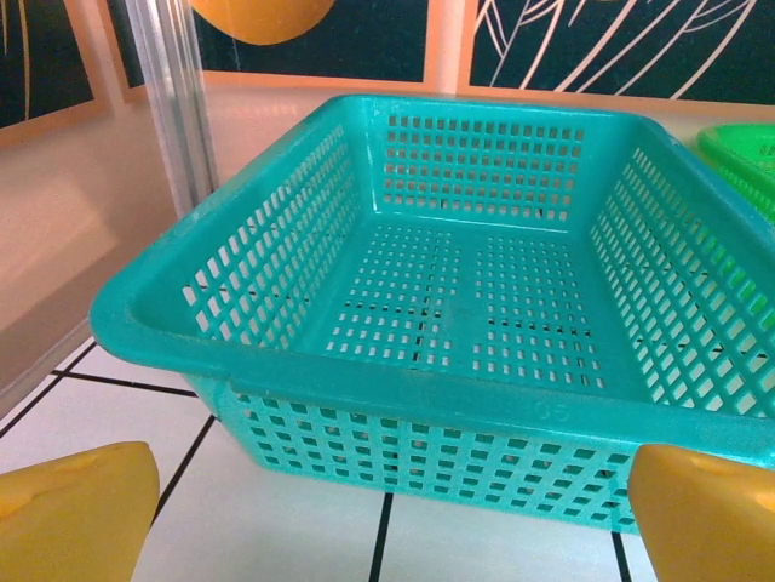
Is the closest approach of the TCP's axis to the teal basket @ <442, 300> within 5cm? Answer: No.
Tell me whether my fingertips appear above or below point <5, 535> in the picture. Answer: In the picture, the fingertips are above point <5, 535>.
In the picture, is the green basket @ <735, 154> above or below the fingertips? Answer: The green basket @ <735, 154> appears above the fingertips in the picture.
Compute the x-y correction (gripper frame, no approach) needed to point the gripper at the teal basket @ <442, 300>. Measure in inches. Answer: It's 1.5in right and 3.2in down in the gripper's frame.
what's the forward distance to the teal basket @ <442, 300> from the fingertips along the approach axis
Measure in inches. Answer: Around 9.2in forward.
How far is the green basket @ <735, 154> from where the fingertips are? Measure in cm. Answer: approx 36.0cm
